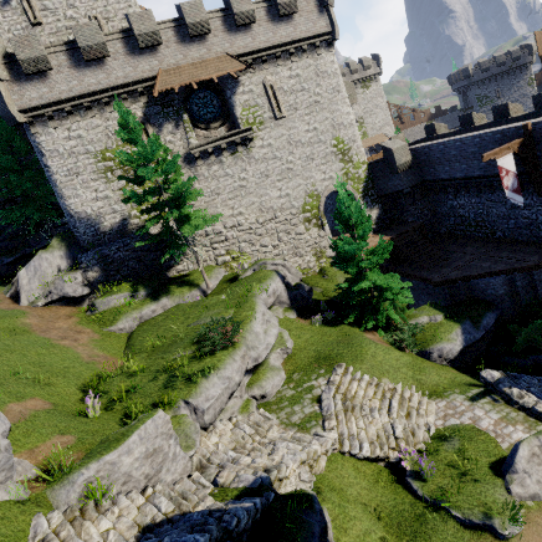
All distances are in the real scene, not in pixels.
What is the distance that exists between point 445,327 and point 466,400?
4532 mm

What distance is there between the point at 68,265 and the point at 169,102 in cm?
1107

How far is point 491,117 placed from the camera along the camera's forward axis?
64.7 m

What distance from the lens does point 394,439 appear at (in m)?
13.8

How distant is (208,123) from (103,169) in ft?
22.6

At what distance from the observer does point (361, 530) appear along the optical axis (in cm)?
1126

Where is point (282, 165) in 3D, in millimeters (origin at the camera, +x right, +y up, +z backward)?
(841, 7173, -26206)

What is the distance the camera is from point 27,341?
1773 centimetres

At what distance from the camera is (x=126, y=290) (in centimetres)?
2175

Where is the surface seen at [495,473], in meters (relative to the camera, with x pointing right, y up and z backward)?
(6.59, -5.83, -11.92)

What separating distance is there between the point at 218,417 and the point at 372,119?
59.5 metres

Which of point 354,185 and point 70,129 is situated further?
point 354,185

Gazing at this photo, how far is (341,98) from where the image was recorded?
26.7m

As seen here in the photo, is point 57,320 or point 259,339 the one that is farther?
point 57,320

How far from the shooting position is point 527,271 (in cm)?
2042

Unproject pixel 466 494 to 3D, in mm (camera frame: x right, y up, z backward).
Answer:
(5479, -6129, -11441)

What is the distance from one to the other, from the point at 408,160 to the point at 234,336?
60.7 feet

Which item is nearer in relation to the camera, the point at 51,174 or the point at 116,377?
the point at 116,377

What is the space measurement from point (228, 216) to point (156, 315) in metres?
7.98

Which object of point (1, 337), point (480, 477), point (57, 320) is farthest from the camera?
point (57, 320)

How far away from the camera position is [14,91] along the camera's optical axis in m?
20.8

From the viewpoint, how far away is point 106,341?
63.8 feet

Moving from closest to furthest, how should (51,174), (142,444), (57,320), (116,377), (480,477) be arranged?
1. (142,444)
2. (480,477)
3. (116,377)
4. (57,320)
5. (51,174)
